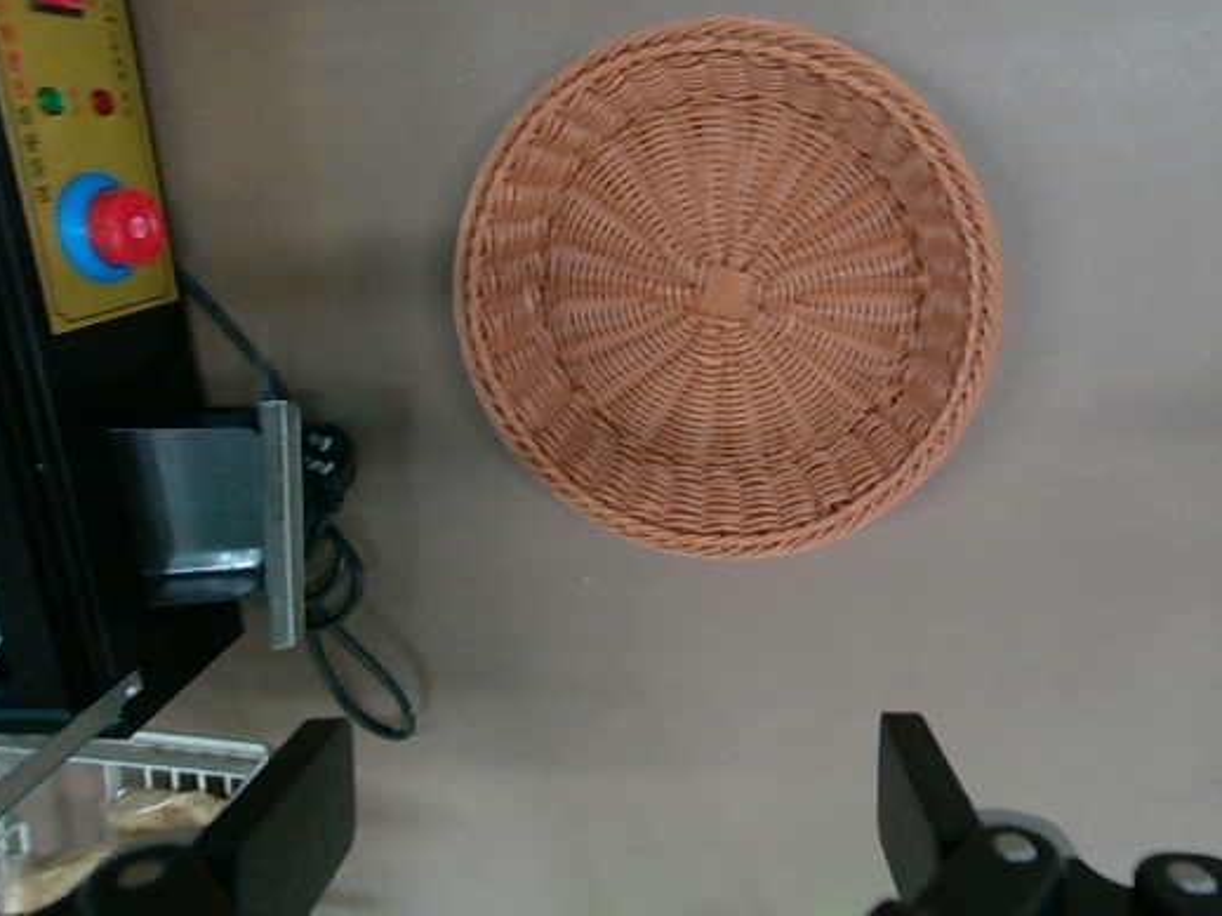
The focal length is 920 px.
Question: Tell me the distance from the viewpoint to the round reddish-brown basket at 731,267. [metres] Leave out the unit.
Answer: 0.524

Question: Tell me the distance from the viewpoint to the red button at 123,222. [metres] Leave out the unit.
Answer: 0.480

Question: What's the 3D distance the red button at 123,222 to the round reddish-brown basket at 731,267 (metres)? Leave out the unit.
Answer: 0.324

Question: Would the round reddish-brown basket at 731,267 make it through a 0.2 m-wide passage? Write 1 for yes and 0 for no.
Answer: 0

